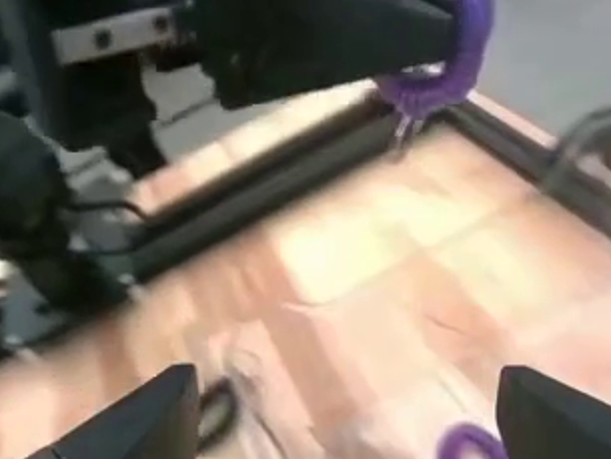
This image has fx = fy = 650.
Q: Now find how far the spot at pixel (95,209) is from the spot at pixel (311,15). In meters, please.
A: approx 0.451 meters
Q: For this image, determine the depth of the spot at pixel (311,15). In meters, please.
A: Maybe 0.193 meters.
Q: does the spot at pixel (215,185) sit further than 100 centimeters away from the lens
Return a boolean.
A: False
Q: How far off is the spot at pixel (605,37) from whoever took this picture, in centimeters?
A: About 222.8 centimeters.
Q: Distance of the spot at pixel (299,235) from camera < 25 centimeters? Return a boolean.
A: False
